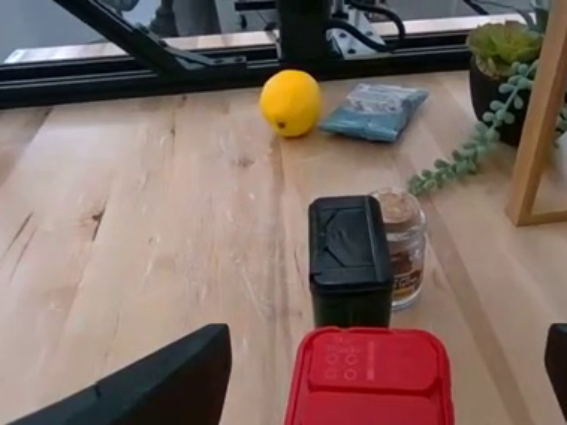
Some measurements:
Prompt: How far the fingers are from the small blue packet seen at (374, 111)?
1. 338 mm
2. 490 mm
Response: 1

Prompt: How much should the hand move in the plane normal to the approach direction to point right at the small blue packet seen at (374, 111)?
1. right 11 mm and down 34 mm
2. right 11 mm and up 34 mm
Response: 2

